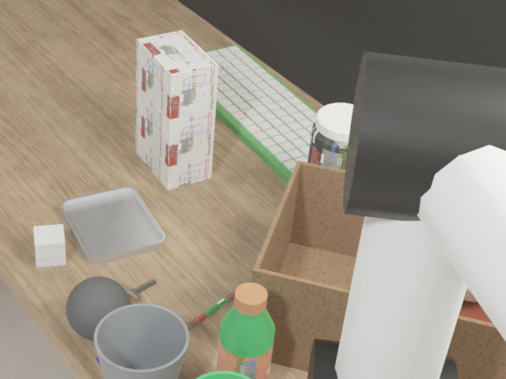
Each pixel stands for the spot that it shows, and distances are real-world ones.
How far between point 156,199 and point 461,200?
69.7 centimetres

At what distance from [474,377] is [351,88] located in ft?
2.374

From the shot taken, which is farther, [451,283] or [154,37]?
[154,37]

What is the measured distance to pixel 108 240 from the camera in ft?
3.691

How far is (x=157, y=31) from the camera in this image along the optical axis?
156.3 centimetres

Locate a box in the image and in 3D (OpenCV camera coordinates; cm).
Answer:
(175, 108), at (-9.3, -9.8, 114.8)

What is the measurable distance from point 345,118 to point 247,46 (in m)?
0.705

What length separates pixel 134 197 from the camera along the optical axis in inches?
47.10

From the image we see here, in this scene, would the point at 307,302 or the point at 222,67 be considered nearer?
the point at 307,302

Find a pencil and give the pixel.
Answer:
[210, 310]

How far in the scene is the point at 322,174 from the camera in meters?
1.080

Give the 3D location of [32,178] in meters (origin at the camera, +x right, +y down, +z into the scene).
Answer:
(-0.283, -0.015, 1.216)

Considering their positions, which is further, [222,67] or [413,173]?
[222,67]

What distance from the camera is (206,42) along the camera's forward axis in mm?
1548

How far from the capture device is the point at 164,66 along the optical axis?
1129 mm

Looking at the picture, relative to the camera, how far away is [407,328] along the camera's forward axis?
65.9 cm

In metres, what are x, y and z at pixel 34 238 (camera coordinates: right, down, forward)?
(-0.246, 0.055, 1.071)

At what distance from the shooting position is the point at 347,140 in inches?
42.64

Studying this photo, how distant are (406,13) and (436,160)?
0.889 meters
